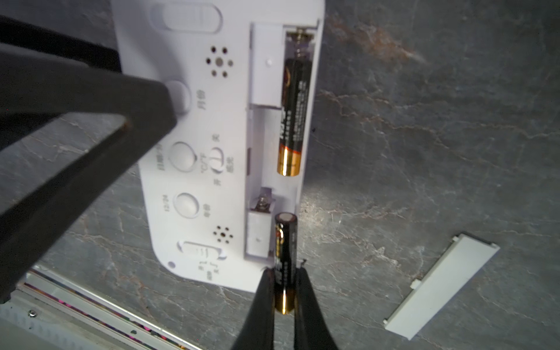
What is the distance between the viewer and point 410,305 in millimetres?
150

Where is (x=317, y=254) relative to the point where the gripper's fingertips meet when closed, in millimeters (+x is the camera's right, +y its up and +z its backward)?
(27, -9, -54)

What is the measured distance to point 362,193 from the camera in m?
0.13

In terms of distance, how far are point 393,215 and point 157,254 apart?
5.66 inches

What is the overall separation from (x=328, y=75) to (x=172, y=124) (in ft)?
0.27

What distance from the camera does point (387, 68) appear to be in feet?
0.34

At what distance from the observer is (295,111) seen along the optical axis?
0.07 m

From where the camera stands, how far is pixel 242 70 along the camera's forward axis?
7.0 centimetres

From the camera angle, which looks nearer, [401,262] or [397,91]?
[397,91]

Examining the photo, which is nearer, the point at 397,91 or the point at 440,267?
the point at 397,91

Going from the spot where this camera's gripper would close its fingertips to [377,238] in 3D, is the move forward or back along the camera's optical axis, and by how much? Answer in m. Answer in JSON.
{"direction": "forward", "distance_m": 0.042}

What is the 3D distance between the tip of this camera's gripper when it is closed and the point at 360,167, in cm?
7.6

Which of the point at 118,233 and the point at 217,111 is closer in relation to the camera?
the point at 217,111

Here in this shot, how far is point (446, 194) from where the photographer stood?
121 millimetres

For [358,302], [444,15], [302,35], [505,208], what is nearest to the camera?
[302,35]

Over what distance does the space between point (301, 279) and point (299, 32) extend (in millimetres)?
89

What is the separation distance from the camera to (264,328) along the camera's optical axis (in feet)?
0.20

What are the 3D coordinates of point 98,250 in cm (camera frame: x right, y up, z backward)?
(-17.1, -7.0, -18.3)

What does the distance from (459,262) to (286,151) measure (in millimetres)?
144

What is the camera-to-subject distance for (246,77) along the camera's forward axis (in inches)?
2.77

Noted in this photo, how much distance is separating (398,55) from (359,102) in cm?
2.7

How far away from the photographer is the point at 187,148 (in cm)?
8.2

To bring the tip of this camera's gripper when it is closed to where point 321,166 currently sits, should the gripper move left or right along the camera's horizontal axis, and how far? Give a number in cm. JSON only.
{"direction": "right", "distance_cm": 2.5}

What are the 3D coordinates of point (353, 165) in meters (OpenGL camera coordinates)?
(0.045, 0.003, -0.123)

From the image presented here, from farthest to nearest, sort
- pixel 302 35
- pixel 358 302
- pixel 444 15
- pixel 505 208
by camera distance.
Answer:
pixel 358 302, pixel 505 208, pixel 444 15, pixel 302 35

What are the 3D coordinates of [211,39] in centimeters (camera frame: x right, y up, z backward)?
(-2.4, 4.2, -6.8)

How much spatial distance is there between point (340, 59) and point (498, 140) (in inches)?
3.79
